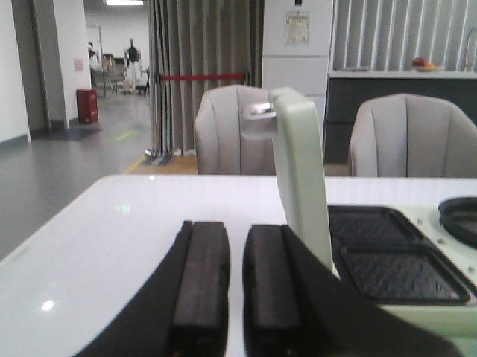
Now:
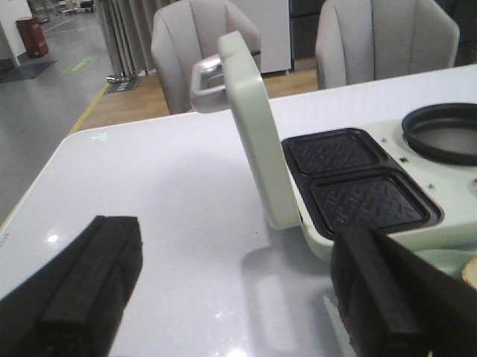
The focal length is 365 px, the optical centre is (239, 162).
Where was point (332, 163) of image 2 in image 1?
[364, 234]
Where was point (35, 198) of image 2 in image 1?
[60, 226]
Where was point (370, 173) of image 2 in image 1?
[405, 248]
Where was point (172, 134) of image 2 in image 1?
[203, 192]
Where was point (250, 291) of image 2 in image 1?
hidden
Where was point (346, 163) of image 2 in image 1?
[380, 236]
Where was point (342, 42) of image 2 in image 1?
[376, 144]
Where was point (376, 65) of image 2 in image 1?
[408, 170]
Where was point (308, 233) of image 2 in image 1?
hidden
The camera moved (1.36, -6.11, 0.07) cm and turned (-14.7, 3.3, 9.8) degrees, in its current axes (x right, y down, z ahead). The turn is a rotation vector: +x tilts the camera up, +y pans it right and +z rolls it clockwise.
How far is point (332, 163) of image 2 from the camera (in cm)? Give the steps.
In image 1: (364, 234)
Lens distortion: small
Without the rotation = (364, 234) rotated by (14.7, -3.3, -9.8) degrees = (342, 120)
Disparity in y = 120 − 163 = -43 px
Pixels from centre = 120 − 162 = -42 px
Depth = (focal length × move down − pixels from centre × move ahead) / disparity = (365 × (-6.11) − (-42) × 0.07) / (-43) = (-2230.15 − (-2.94)) / (-43) = -2227.21 / (-43) = 51.8 cm
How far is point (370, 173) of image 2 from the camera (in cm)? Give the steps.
In image 1: (405, 248)
Lens distortion: small
Without the rotation = (405, 248) rotated by (14.7, -3.3, -9.8) degrees = (382, 126)
Disparity in y = 126 − 173 = -47 px
Pixels from centre = 126 − 162 = -36 px
Depth = (focal length × move down − pixels from centre × move ahead) / disparity = (365 × (-6.11) − (-36) × 0.07) / (-47) = (-2230.15 − (-2.52)) / (-47) = -2227.63 / (-47) = 47.4 cm
